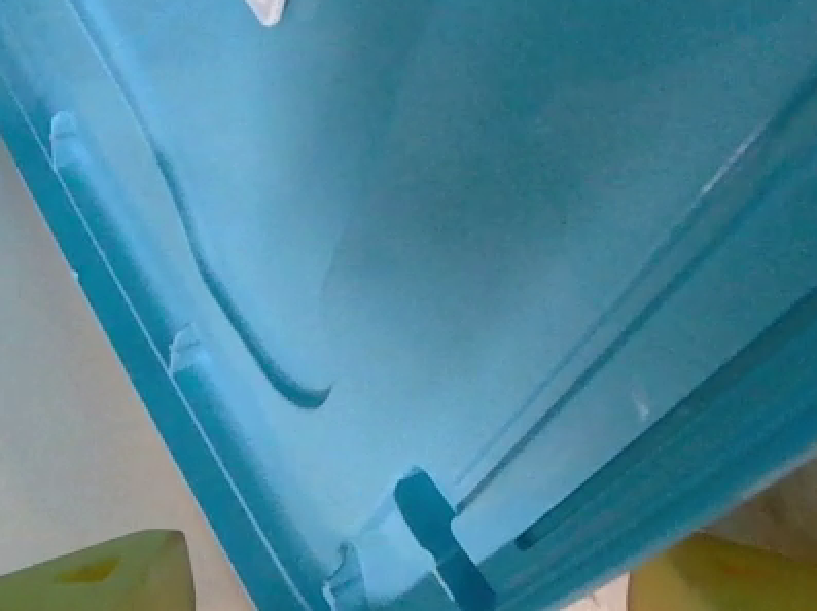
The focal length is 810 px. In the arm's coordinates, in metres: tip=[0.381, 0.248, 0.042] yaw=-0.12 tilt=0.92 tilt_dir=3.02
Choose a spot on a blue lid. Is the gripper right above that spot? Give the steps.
Blue lid: at (515, 151)
Spot straight below the gripper: (553, 486)
Gap right in the image ≈ -0.010 m
Gap up in the image ≈ 0.043 m
Image right, in the arm's axes = (cos(yaw), sin(yaw)) = (cos(-0.12), sin(-0.12)) = (0.993, -0.120)
Image up, in the arm's axes = (-sin(yaw), cos(yaw)) = (0.120, 0.993)
Move = gap right × image right + gap up × image up = -0.010 × (0.993, -0.120) + 0.043 × (0.120, 0.993) = (-0.005, 0.044) m
Target = tip + move = (0.381, 0.248) + (-0.005, 0.044) = (0.376, 0.292) m
Length of the move = √((-0.005)² + 0.044²) = 0.044 m
Lined up (within 0.02 m)? 0.044 ≥ 0.02, so no
